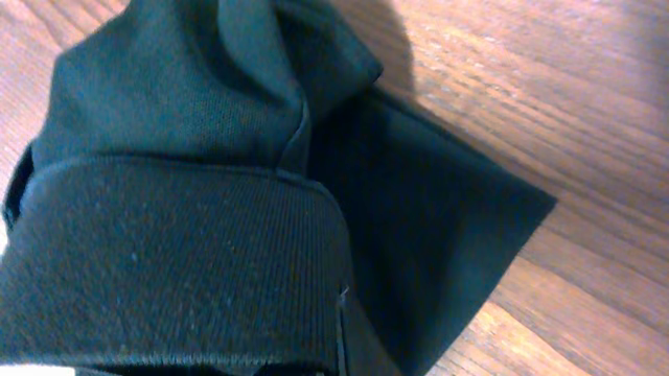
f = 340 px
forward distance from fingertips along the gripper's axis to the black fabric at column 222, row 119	4.3 centimeters
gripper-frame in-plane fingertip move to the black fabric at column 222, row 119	Left by 3.7 centimeters, then up by 4.4 centimeters
